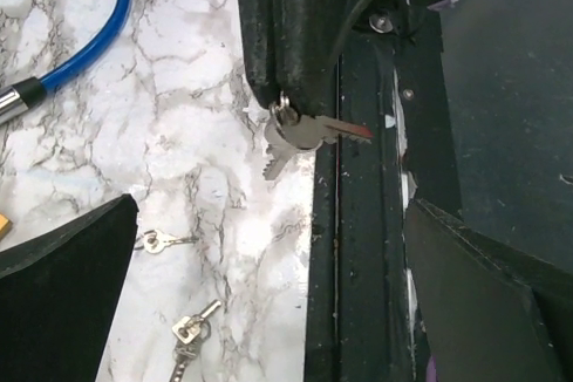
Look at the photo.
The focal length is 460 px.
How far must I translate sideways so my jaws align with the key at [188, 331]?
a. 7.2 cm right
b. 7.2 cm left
b. 7.2 cm left

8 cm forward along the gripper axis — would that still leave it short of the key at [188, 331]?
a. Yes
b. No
b. No

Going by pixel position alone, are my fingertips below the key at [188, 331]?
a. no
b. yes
a. no

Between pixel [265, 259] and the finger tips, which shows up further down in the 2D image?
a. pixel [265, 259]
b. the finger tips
a. pixel [265, 259]

